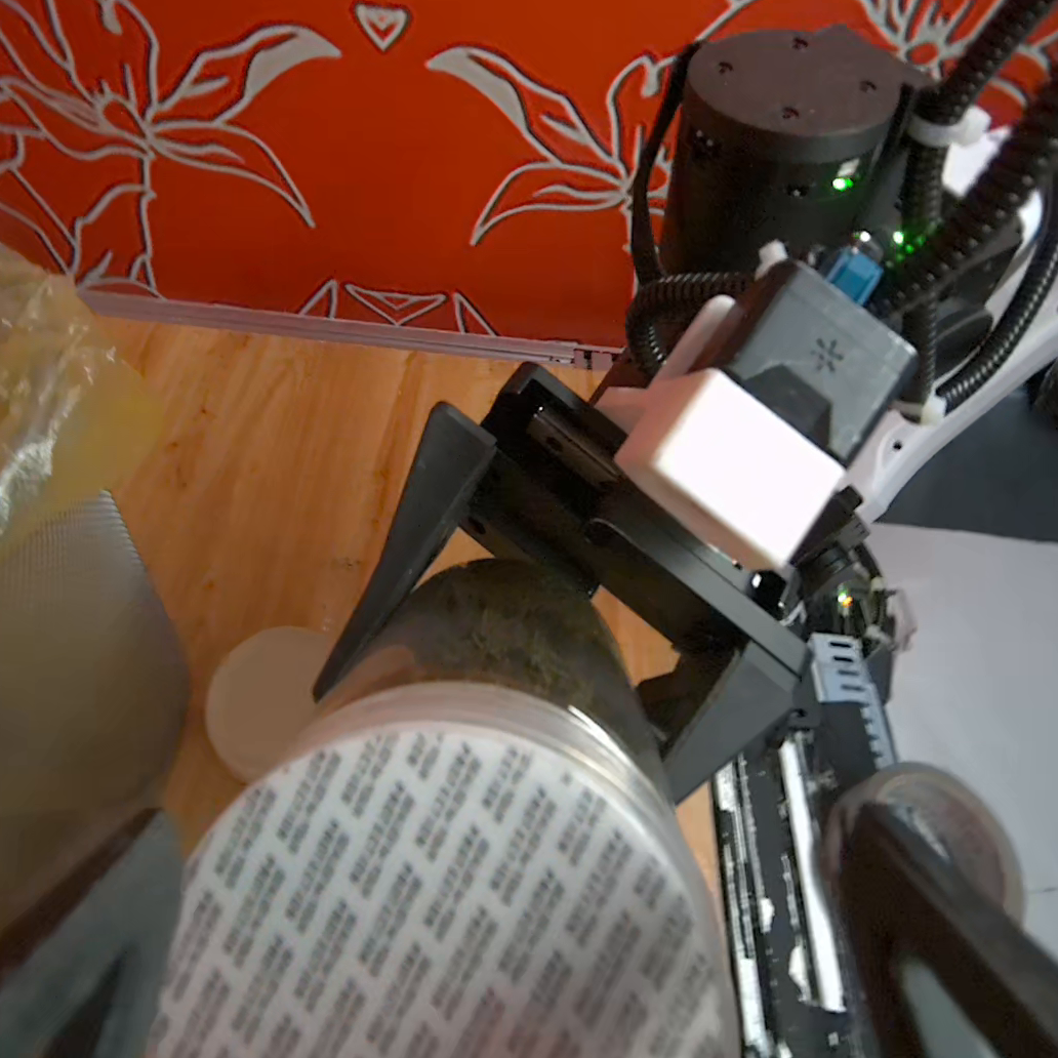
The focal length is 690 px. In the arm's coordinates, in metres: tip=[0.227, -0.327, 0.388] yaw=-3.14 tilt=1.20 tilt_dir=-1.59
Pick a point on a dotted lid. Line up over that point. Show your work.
Dotted lid: pixel (447, 930)
Spot straight below the gripper: (506, 841)
Offset right in the picture ≈ -0.007 m
Offset up in the picture ≈ -0.009 m
Picture right, in the arm's axes = (cos(yaw), sin(yaw)) = (cos(-3.14), sin(-3.14)) = (-1.000, -0.002)
Picture up, in the arm's axes = (-sin(yaw), cos(yaw)) = (0.002, -1.000)
Move = offset right × picture right + offset up × picture up = -0.007 × (-1.000, -0.002) + (-0.009) × (0.002, -1.000) = (0.007, 0.009) m
New position = tip + move = (0.227, -0.327) + (0.007, 0.009) = (0.234, -0.318) m
Length of the move = √(0.007² + 0.009²) = 0.011 m
Lined up before the move (within 0.02 m)? 0.011 < 0.02, so yes
